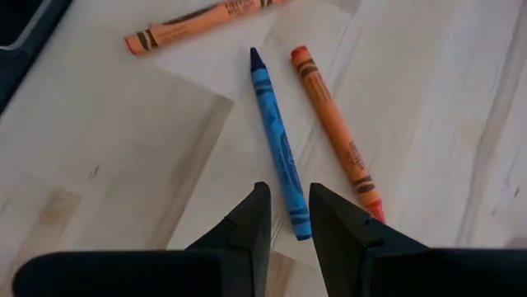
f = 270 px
(1) How far must the arm move sideways so the gripper is aligned with the blue crayon at (280,148)?
Solution: Best guess: 0.005 meters left.
(2) Estimate the straight-line distance from the gripper tips to the orange crayon at (338,133).
Solution: It measures 0.037 meters.
(3) fingertips to the blue crayon at (280,148), forward component along the gripper's pointing direction only?
Solution: It's 0.017 meters.
